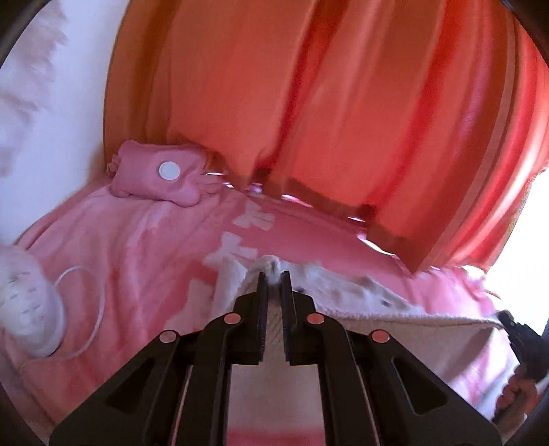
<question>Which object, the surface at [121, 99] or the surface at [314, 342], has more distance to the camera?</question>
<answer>The surface at [121, 99].</answer>
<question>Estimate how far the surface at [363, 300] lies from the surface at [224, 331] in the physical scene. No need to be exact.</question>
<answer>Roughly 42 centimeters.</answer>
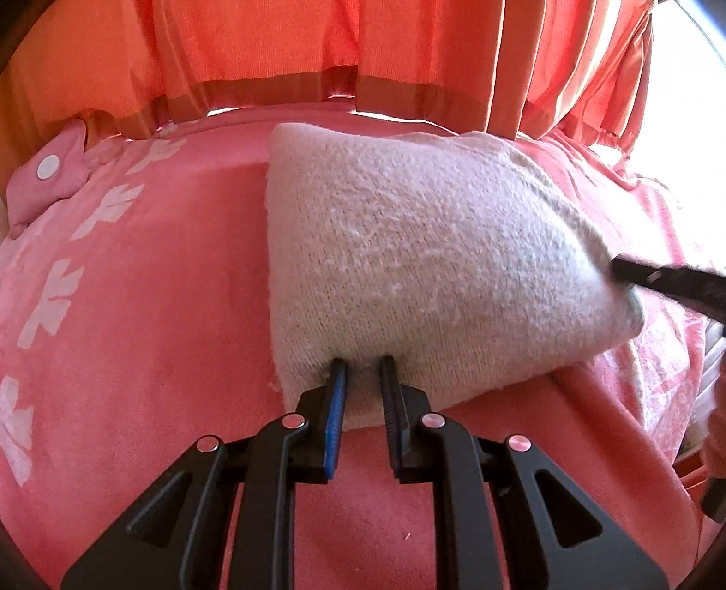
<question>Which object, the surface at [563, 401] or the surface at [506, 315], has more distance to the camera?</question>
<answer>The surface at [563, 401].</answer>
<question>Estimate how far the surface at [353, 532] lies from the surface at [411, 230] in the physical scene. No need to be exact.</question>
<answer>Roughly 14 centimeters.</answer>
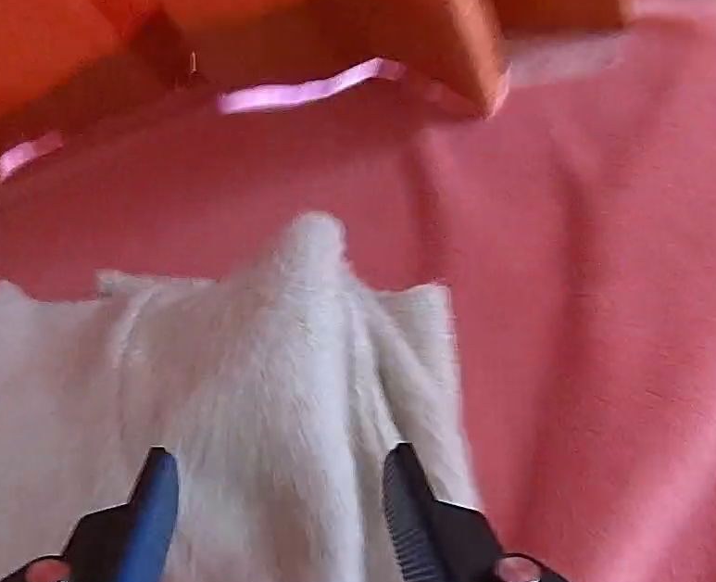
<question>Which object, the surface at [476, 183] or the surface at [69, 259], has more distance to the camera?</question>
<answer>The surface at [69, 259].</answer>
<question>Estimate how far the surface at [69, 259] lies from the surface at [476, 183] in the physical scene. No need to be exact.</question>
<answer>Roughly 31 centimeters.</answer>
